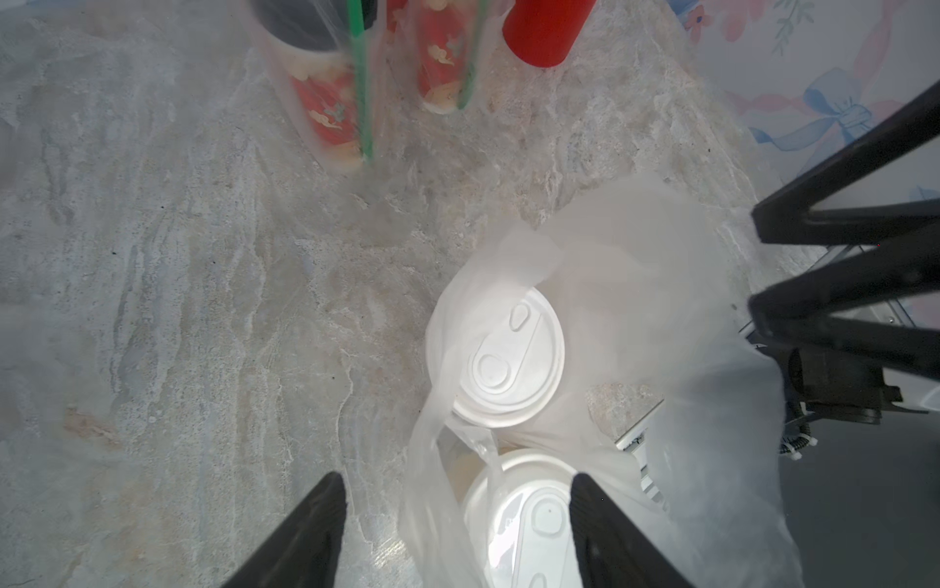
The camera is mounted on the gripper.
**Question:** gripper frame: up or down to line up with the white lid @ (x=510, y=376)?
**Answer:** Move down.

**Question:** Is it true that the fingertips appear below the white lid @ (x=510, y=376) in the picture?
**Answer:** Yes.

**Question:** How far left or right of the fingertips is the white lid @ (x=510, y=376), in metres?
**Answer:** It's 0.028 metres right.

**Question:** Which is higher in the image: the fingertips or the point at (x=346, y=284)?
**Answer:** In the image, the point at (x=346, y=284) appears higher than the fingertips.

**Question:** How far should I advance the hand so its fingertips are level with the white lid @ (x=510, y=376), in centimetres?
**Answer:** 9.1 centimetres along the approach axis.

